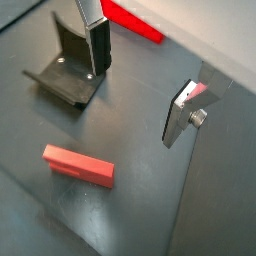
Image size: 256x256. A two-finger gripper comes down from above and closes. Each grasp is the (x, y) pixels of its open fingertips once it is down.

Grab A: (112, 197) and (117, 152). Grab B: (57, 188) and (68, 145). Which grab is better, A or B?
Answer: B

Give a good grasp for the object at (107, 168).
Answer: [[75, 190], [86, 153]]

